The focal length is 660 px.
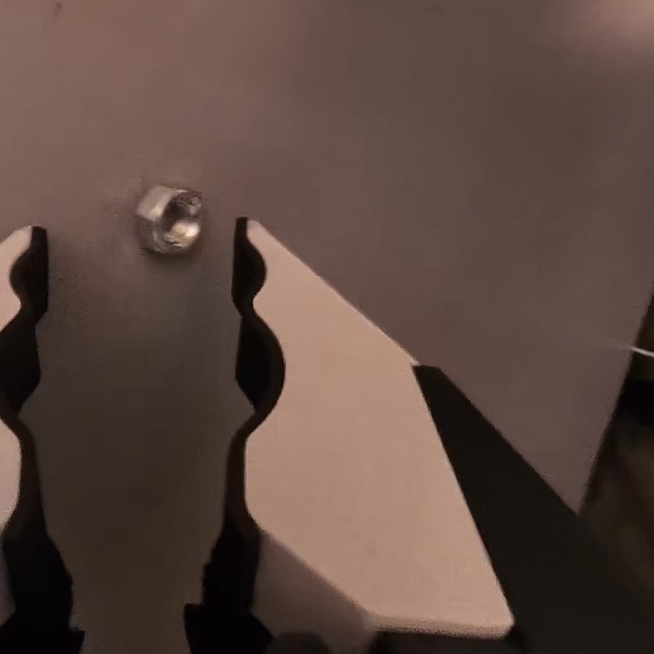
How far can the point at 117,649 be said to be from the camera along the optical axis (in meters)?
0.202

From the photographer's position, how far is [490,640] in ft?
0.228

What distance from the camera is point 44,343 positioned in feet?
0.514

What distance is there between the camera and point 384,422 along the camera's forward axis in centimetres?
9.0
